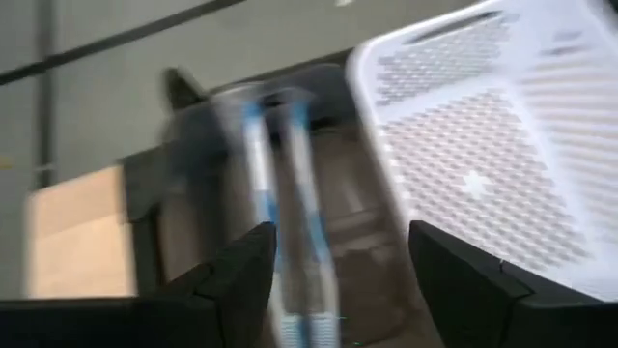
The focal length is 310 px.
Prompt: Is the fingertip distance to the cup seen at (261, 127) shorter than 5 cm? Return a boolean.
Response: False

